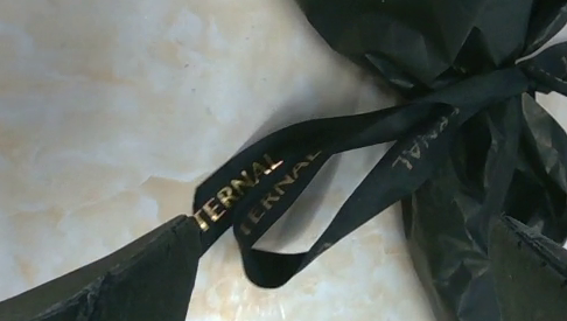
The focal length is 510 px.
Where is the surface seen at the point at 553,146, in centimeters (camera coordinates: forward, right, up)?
(26.3, 14.9, 0.8)

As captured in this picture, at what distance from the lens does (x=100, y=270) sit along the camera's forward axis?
4.14 inches

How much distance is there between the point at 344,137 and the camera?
24.0 centimetres

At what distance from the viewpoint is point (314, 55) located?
10.12 inches

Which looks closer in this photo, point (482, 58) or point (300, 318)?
point (482, 58)

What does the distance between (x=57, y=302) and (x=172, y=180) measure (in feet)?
0.48

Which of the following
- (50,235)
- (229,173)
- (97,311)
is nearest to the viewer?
(97,311)

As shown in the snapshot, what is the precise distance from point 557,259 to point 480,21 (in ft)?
0.51

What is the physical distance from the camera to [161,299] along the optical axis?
0.408 feet

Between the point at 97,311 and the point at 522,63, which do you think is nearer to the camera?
the point at 97,311

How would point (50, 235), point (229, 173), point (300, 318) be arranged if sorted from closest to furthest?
point (50, 235) → point (229, 173) → point (300, 318)

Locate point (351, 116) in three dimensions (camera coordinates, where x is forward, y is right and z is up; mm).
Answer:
(247, 34, 22)

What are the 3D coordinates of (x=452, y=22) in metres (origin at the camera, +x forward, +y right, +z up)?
(0.194, 0.067, 0.055)

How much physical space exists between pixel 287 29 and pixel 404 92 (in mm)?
66

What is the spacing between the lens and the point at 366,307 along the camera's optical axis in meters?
0.28

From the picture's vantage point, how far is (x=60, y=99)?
214 millimetres

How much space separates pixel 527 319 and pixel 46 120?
0.19m

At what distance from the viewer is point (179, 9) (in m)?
0.23

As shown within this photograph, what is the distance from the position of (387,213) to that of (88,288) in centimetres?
20.8

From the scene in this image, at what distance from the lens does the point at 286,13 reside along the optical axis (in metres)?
0.25

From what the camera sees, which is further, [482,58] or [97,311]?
[482,58]

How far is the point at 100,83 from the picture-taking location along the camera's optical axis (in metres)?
0.22

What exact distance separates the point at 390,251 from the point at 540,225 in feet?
0.28
